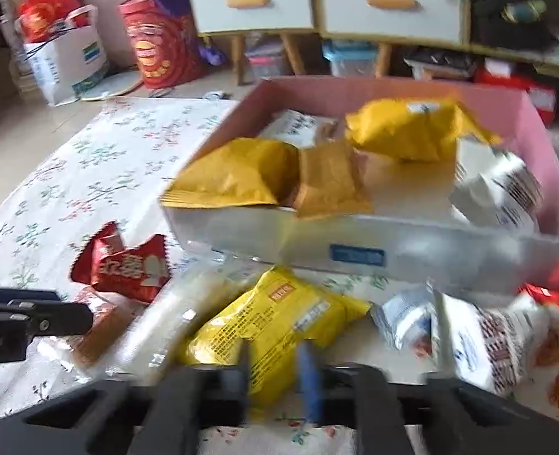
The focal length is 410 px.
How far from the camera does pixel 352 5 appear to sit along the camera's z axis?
94.7 cm

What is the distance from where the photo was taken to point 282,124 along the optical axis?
360mm

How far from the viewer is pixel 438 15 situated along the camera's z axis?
0.88 meters

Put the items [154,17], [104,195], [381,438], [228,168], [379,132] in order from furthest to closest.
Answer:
1. [154,17]
2. [104,195]
3. [379,132]
4. [228,168]
5. [381,438]

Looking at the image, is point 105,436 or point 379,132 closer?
point 105,436

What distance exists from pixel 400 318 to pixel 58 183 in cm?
35.9

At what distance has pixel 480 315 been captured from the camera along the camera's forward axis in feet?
0.51

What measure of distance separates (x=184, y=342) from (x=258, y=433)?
0.06 metres

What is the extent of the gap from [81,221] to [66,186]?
0.252 feet

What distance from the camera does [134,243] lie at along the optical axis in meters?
0.30

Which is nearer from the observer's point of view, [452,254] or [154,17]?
[452,254]

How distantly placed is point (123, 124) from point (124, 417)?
1.468 ft

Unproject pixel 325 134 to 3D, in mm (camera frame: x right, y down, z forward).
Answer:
(40, -81, 349)

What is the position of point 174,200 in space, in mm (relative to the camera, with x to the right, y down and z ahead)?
(-64, -17, 249)

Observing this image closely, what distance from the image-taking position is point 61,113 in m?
1.46

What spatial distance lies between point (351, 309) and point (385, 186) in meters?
0.12

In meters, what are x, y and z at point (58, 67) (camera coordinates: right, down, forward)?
(-0.879, -0.653, 1.390)

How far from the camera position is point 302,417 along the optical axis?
0.18 meters

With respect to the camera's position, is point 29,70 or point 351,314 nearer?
point 351,314

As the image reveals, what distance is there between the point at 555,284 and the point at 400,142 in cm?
15.5

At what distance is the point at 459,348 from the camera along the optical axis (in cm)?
15.6

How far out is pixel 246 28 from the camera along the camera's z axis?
1.09m

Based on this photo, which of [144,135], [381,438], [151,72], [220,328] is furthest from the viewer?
[151,72]
